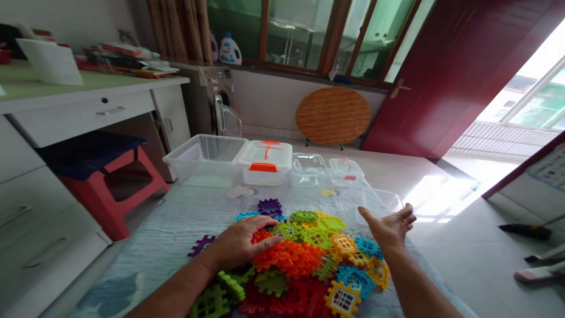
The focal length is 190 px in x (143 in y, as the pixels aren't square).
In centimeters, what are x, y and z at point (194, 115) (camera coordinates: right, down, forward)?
(-59.8, -39.9, 142.1)

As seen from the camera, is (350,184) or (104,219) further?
(104,219)

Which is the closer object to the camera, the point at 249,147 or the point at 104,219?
the point at 249,147

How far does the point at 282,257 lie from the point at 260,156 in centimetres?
35.7

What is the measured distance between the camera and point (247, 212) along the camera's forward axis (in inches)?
18.58

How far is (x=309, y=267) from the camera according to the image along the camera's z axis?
1.002 feet

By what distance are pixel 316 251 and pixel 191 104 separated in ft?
4.697

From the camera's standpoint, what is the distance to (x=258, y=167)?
0.513m

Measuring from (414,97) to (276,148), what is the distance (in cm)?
193.3

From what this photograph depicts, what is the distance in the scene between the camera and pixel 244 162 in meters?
0.524

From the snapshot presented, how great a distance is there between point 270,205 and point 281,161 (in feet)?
0.522

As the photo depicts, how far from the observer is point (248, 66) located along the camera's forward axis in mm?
1861

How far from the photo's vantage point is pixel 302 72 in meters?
1.939

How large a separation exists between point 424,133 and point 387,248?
242.7 cm

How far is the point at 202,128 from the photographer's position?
146.8 cm

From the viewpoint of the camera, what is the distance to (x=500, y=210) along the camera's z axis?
1441 millimetres

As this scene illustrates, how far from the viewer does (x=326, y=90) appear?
181.8 centimetres

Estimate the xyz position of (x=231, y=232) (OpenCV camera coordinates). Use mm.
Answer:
(-85, 168, 341)

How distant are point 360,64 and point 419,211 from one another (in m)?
3.213

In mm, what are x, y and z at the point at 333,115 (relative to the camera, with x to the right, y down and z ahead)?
(539, -608, 1919)
